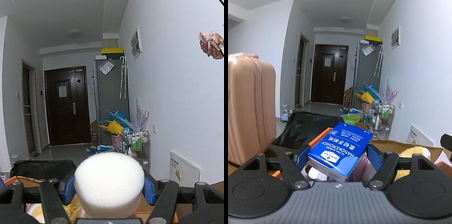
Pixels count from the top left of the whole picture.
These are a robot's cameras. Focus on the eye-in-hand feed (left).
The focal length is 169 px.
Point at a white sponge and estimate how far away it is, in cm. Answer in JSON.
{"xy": [108, 187], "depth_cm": 10.2}
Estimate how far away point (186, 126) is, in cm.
100.4
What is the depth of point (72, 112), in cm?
449.2
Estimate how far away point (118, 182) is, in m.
0.104
